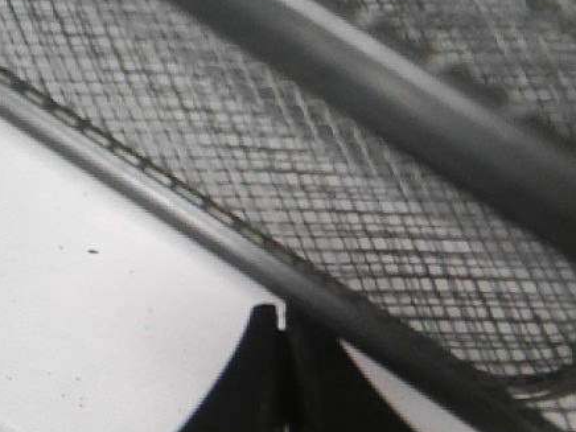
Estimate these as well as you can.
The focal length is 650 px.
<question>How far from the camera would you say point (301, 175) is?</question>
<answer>0.207m</answer>
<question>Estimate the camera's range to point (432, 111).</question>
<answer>0.097m</answer>
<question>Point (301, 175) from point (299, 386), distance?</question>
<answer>0.126m</answer>
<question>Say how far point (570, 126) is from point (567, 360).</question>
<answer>0.073m</answer>
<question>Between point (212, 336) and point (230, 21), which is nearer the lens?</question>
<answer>Point (230, 21)</answer>
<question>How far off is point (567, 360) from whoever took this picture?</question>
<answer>0.198m</answer>
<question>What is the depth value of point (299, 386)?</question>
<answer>0.087m</answer>
